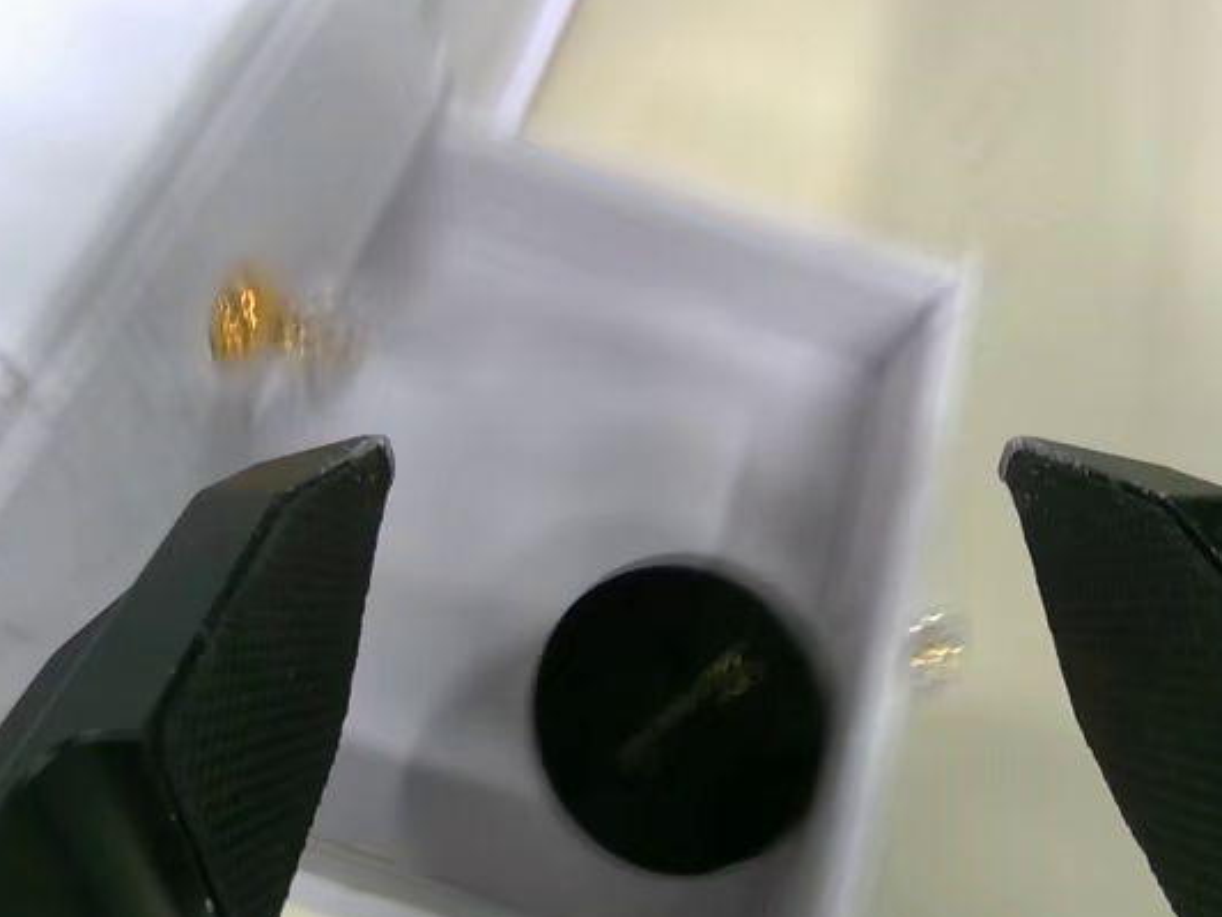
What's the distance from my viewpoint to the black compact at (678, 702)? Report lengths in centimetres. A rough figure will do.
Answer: 15 centimetres.
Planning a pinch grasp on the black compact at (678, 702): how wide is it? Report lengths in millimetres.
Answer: 46 millimetres.
